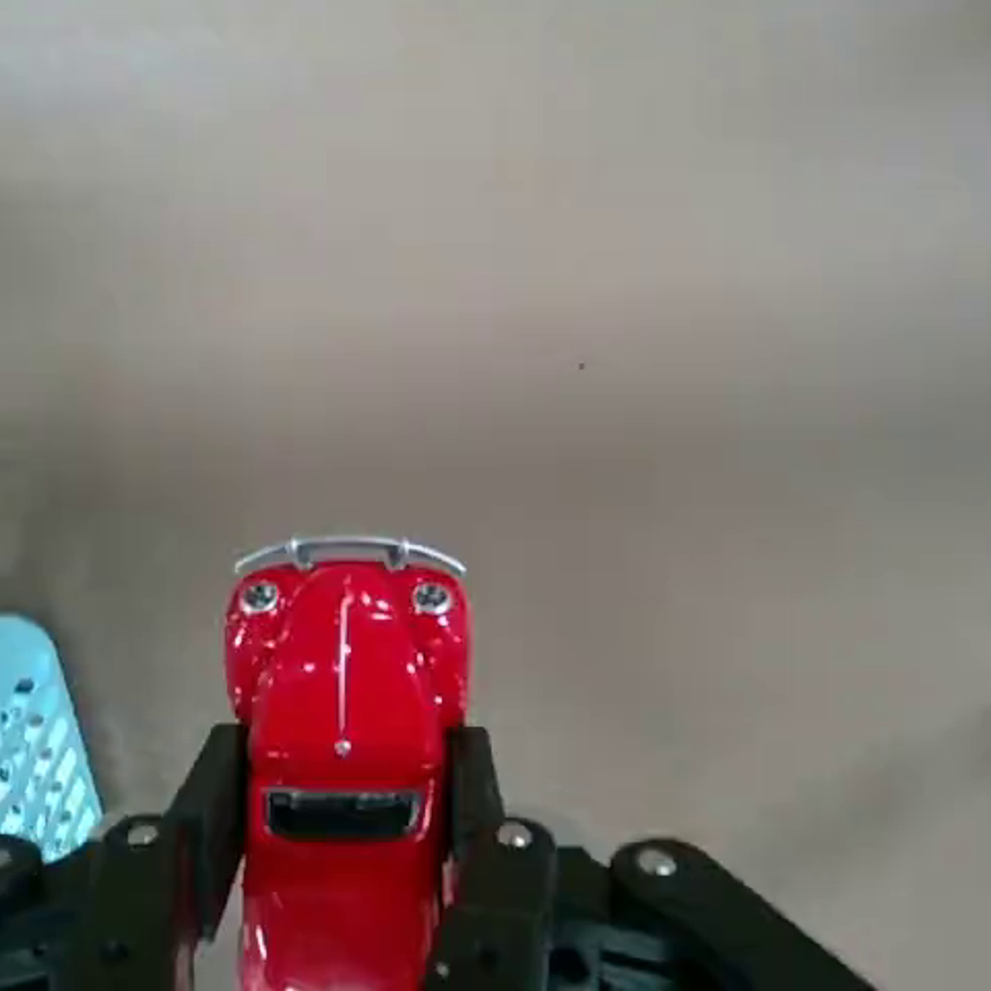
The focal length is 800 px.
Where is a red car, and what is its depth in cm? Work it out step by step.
Position in the image: (347, 628)
Edges: (250, 763), (444, 763)
Apparent size = 444 - 250 = 194 px
Physical size ≈ 3.1 cm
Depth = focal length · physical size / apparent size = 800 · 3.1 / 194 = 12.8 cm
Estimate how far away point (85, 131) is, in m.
0.38
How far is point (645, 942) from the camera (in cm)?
9.5
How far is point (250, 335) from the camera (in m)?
0.41
